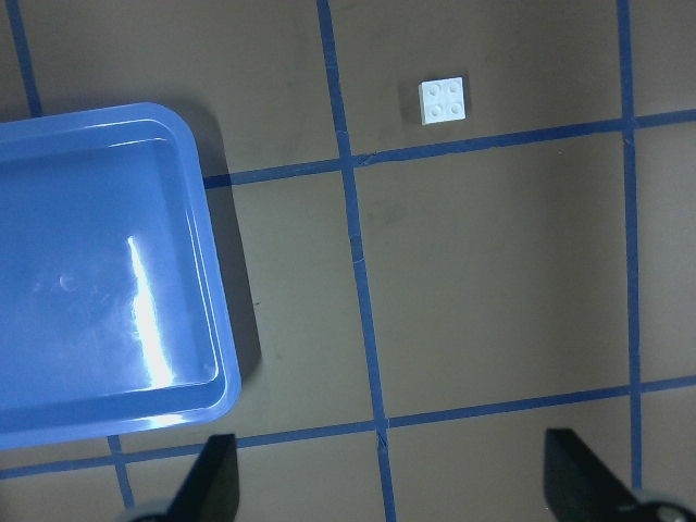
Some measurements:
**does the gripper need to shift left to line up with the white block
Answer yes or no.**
no

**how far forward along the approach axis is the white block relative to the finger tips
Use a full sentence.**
The white block lies ahead of the gripper tips, along the gripper axis, by 9.9 inches.

